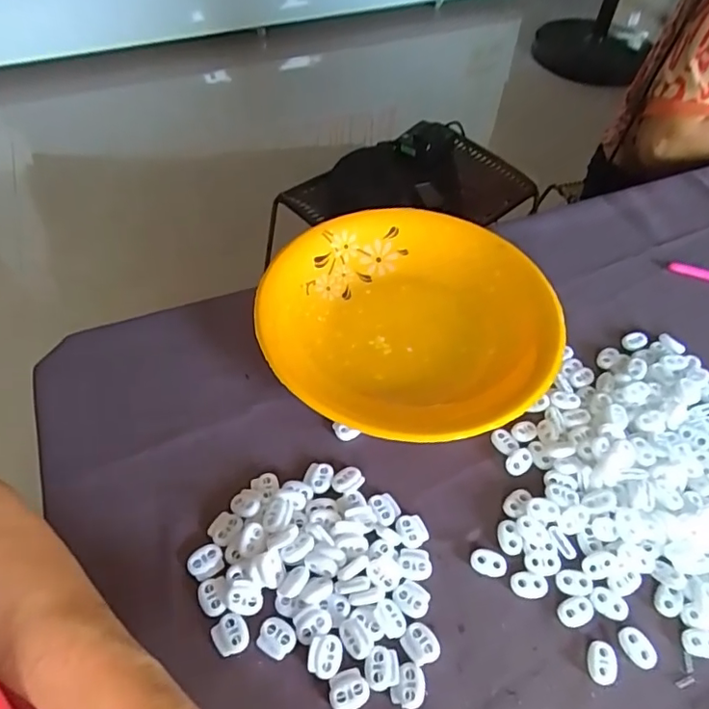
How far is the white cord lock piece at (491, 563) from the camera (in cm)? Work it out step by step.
Edge pixels: (470, 563), (506, 563)
Real size ≈ 2.4 cm
Size in the image = 506 − 470 = 36 px
Focal length ≈ 540 px
Distance = focal length × real size / size in the image = 540 × 2.4 / 36 = 36.0 cm
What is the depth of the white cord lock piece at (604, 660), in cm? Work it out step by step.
Edge pixels: (602, 640), (602, 686)
Real size ≈ 2.7 cm
Size in the image = 686 − 640 = 46 px
Distance = focal length × real size / size in the image = 540 × 2.7 / 46 = 31.7 cm
